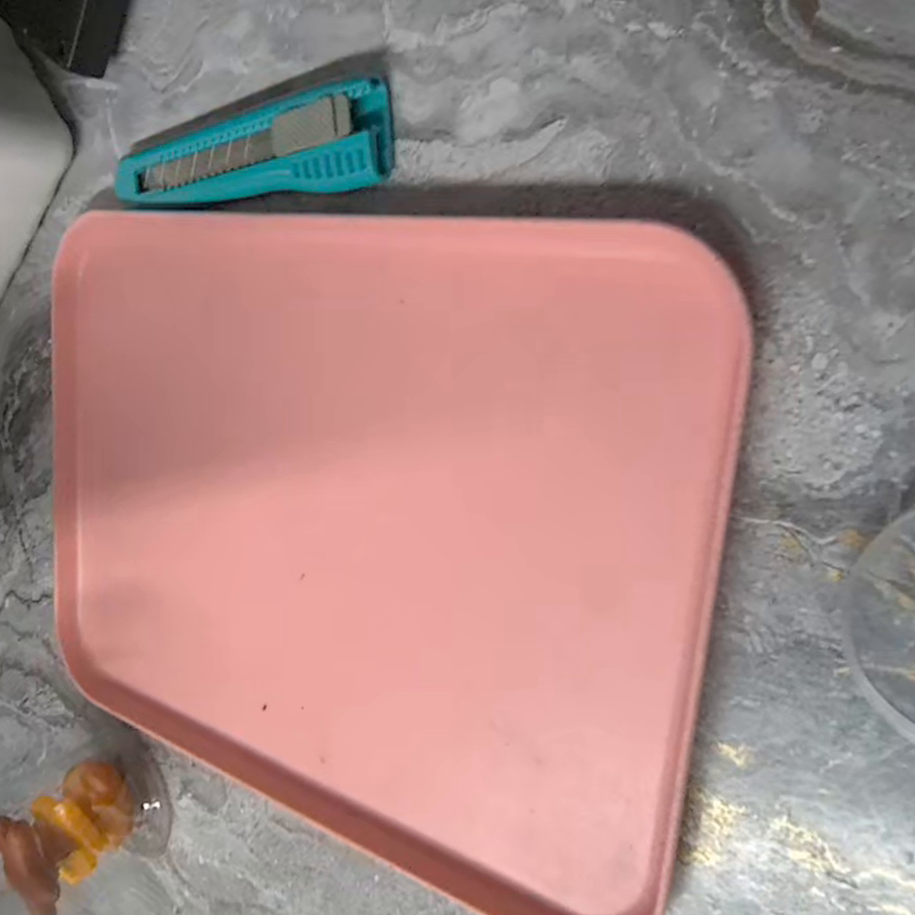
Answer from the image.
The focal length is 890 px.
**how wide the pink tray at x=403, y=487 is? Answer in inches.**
8.8 in

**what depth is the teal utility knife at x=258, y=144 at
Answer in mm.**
330 mm

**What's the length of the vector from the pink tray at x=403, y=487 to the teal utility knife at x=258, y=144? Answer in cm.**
13.1 cm

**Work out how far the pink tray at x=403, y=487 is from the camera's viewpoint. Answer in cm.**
32.1 cm

